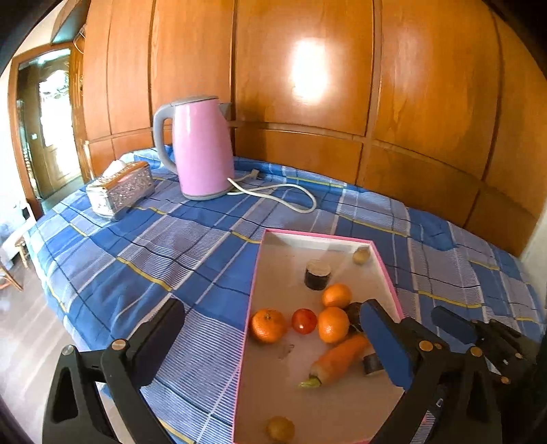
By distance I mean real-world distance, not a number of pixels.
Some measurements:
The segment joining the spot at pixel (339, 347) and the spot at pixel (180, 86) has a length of 0.783 m.
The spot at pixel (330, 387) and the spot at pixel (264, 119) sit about 0.593 m from each other.
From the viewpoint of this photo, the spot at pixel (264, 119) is 0.510 m away.
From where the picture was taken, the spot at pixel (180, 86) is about 0.509 m away.
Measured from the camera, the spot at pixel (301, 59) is 0.378 m away.
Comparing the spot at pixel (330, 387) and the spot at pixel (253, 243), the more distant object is the spot at pixel (253, 243).
